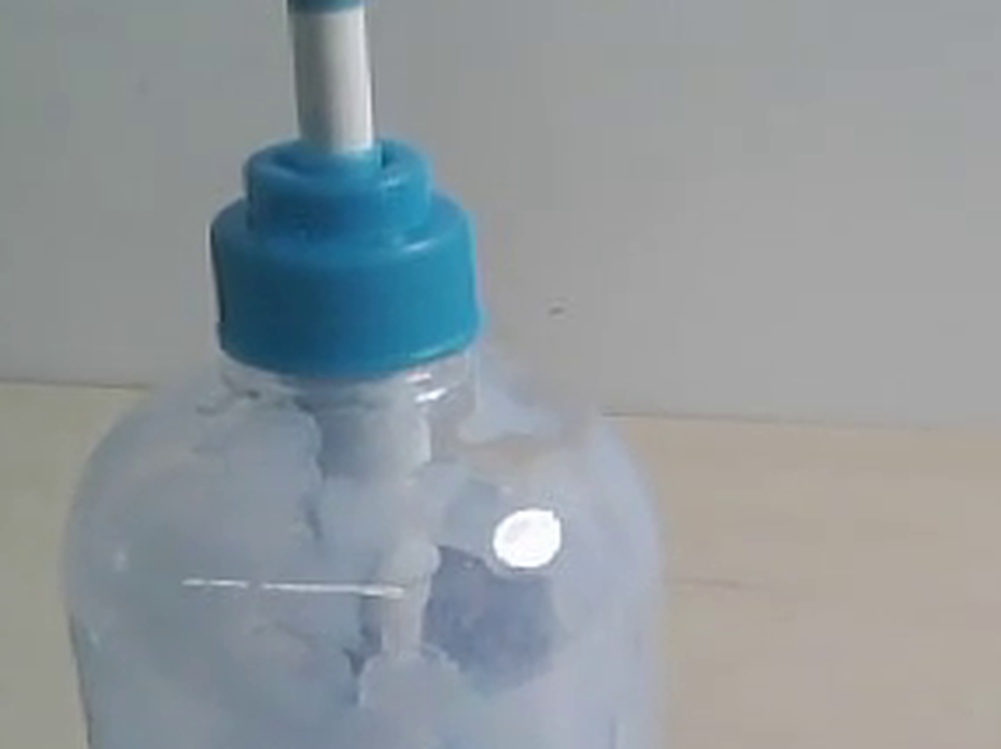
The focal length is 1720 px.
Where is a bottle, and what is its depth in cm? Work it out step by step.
Position in the image: (362, 561)
Edge pixels: (72, 614), (656, 584)
Apparent size = √((656 - 72)² + (614 - 584)²) = 585 px
True size ≈ 8.5 cm
Depth = focal length × true size / apparent size = 1720 × 8.5 / 585 = 25.0 cm
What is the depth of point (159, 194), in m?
0.682
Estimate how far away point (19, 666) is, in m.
0.542
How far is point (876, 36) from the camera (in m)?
0.615
